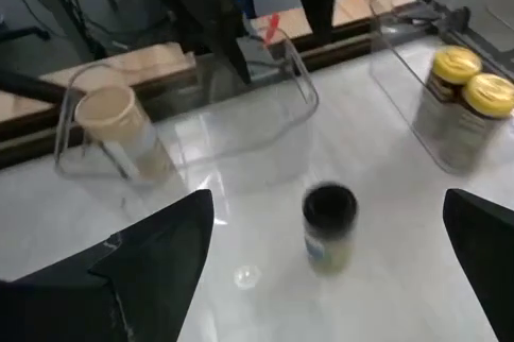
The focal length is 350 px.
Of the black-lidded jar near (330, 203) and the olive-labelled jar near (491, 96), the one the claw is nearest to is the black-lidded jar.
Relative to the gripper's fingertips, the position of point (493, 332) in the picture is lower.
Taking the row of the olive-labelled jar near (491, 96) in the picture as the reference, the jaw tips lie below it.
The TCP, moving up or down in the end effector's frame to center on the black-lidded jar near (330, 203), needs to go 8.0 cm down.
